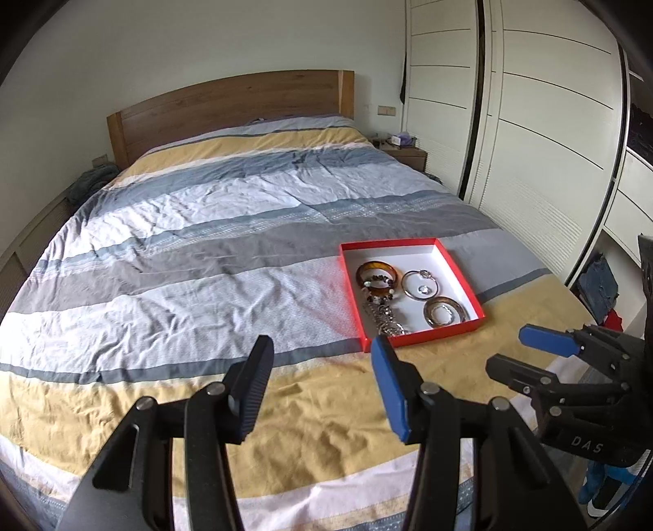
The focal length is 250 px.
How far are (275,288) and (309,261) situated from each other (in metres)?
0.09

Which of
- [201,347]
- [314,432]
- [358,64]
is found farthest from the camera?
[358,64]

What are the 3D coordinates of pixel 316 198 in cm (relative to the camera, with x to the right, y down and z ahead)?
(-2.1, -22.6, 71.7)

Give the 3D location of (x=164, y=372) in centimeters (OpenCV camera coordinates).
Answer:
(-23.4, 14.4, 29.7)

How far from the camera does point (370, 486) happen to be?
19.5 centimetres

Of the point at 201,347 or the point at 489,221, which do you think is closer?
the point at 201,347

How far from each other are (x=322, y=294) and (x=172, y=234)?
0.46 m

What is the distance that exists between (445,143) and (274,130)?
45.45 inches

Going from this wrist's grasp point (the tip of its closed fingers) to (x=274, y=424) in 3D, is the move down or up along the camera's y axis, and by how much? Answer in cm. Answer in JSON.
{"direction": "down", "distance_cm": 14.4}

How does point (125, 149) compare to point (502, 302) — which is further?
point (125, 149)

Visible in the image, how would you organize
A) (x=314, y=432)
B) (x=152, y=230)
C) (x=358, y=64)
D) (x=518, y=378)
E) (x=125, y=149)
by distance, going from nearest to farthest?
(x=518, y=378) → (x=314, y=432) → (x=152, y=230) → (x=125, y=149) → (x=358, y=64)

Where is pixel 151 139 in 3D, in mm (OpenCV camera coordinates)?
(-1236, -970, 1291)

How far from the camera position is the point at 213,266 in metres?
0.47

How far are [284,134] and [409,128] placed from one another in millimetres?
1141

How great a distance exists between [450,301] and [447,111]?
1.60m

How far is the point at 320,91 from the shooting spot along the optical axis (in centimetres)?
145.5

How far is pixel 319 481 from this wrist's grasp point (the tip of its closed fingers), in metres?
0.21

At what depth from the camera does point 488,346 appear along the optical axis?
323 millimetres

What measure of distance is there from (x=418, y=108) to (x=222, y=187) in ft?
5.51

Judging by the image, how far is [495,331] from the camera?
344mm

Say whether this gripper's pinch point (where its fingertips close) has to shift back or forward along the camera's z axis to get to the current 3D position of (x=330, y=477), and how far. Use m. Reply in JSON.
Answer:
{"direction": "forward", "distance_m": 0.083}

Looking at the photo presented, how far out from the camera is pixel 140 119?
116.1 centimetres

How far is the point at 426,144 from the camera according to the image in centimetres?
163.5

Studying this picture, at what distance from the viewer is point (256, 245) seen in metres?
0.53

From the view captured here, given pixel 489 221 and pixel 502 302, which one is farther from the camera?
pixel 489 221

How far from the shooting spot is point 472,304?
36.6 centimetres

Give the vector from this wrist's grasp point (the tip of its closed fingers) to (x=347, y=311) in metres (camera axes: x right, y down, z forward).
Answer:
(0.039, 0.023, 0.263)
